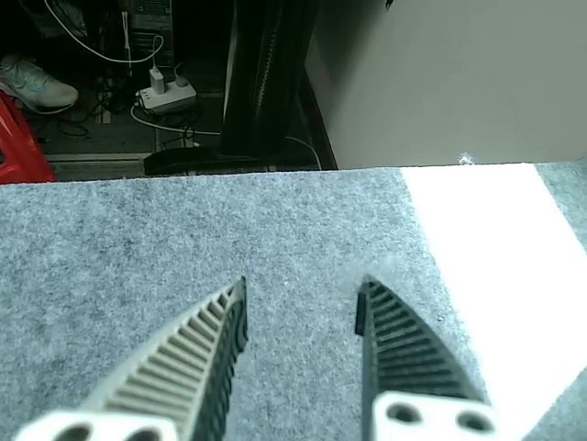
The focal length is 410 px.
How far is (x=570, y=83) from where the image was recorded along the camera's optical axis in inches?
19.42

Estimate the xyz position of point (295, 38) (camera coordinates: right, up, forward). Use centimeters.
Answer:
(0.7, 37.4, 84.8)

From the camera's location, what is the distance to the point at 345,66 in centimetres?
102.5

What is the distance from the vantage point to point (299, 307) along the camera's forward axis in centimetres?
25.4

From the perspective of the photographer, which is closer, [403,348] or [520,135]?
[403,348]

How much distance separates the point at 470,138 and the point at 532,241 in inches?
15.27

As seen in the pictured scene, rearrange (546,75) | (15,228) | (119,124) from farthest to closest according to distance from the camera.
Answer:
(119,124) → (546,75) → (15,228)

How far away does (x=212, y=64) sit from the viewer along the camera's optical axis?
1046mm

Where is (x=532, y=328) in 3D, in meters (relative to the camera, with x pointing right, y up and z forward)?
(0.159, -0.070, 0.275)

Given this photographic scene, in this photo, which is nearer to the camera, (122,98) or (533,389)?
(533,389)

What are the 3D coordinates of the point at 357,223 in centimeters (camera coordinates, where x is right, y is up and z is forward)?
(4.6, -0.1, 29.1)

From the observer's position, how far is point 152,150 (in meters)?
0.91

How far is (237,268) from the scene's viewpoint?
10.22 inches

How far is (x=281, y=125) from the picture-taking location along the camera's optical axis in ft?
3.34

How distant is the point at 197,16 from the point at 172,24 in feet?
0.47

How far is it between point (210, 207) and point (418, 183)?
158 mm

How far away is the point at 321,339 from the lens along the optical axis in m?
0.25

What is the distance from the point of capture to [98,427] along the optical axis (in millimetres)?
70

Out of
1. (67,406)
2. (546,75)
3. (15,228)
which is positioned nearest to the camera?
(67,406)

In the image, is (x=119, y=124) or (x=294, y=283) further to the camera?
(x=119, y=124)

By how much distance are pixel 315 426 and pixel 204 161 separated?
785 mm

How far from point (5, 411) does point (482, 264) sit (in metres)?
0.29

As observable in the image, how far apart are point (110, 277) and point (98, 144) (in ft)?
2.42
